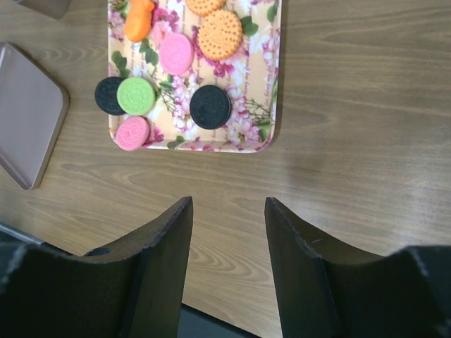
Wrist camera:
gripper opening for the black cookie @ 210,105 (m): 0.045
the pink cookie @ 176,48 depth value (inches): 12.0
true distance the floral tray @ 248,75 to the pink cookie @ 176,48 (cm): 9.0
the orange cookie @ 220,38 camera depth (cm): 27.7
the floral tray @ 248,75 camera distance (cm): 28.2
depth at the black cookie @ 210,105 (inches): 11.3
